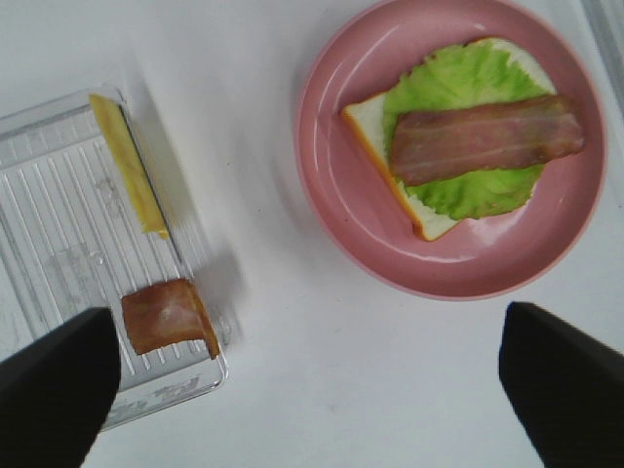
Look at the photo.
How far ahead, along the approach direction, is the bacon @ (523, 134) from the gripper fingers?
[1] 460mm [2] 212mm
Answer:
[2] 212mm
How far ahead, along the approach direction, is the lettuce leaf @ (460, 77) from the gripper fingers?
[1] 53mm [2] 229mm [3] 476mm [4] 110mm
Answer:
[2] 229mm
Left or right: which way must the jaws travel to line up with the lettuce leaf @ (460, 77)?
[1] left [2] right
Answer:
[2] right
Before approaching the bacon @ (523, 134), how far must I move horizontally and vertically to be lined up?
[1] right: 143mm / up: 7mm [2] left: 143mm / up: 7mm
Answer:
[1] right: 143mm / up: 7mm
